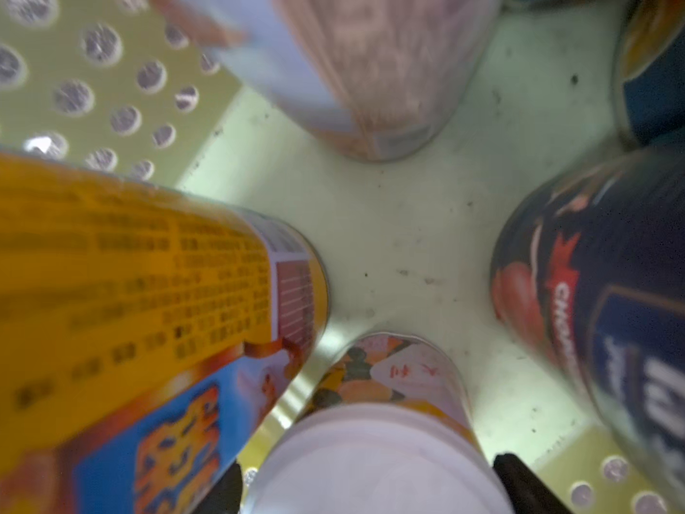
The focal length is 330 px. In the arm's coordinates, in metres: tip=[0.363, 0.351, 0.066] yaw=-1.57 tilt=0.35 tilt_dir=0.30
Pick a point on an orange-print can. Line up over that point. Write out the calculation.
Orange-print can: at (392, 369)
Spot straight below the gripper: (375, 396)
Gap right in the image ≈ 0.008 m
Gap up in the image ≈ 0.030 m
Image right, in the arm's axes = (cos(yaw), sin(yaw)) = (cos(-1.57), sin(-1.57)) = (0.001, -1.000)
Image up, in the arm's axes = (-sin(yaw), cos(yaw)) = (1.000, 0.001)
Move = gap right * image right + gap up * image up = 0.008 * (0.001, -1.000) + 0.030 * (1.000, 0.001) = (0.030, -0.008) m
Target = tip + move = (0.363, 0.351) + (0.030, -0.008) = (0.393, 0.343) m
Distance to move = sqrt(0.030^2 + (-0.008)^2) = 0.031 m
Already lined up (within 0.02 m)? 0.031 >= 0.02, so no
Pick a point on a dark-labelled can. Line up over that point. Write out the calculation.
Dark-labelled can: at (659, 268)
Spot straight below the gripper: (375, 396)
Gap right in the image ≈ 0.048 m
Gap up in the image ≈ 0.059 m
Image right, in the arm's axes = (cos(yaw), sin(yaw)) = (cos(-1.57), sin(-1.57)) = (0.001, -1.000)
Image up, in the arm's axes = (-sin(yaw), cos(yaw)) = (1.000, 0.001)
Move = gap right * image right + gap up * image up = 0.048 * (0.001, -1.000) + 0.059 * (1.000, 0.001) = (0.059, -0.048) m
Target = tip + move = (0.363, 0.351) + (0.059, -0.048) = (0.422, 0.303) m
Distance to move = sqrt(0.059^2 + (-0.048)^2) = 0.076 m
Already lined up (within 0.02 m)? 0.076 >= 0.02, so no
